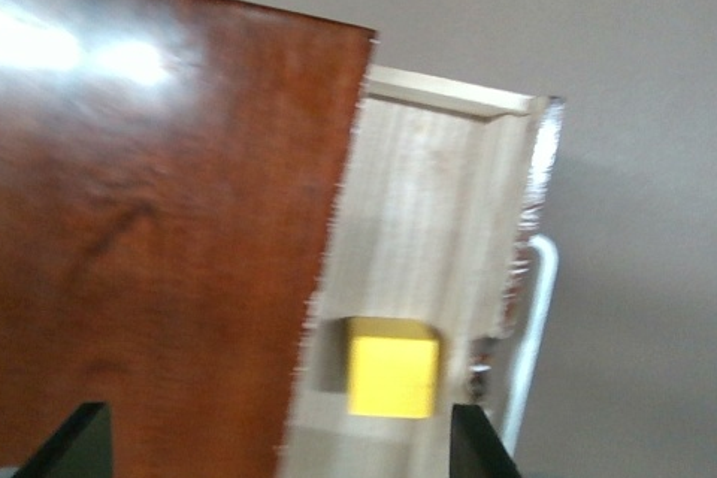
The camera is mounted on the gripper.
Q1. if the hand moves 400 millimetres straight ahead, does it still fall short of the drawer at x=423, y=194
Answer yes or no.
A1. no

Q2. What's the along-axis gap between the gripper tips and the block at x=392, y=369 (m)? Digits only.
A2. 0.184

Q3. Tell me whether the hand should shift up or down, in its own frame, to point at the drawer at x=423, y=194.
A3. up

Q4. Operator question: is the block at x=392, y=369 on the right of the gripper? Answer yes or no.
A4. yes

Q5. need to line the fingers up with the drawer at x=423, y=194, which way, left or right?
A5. right

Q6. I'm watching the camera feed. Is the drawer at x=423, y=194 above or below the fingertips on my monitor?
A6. above

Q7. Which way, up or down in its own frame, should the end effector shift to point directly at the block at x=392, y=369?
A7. down

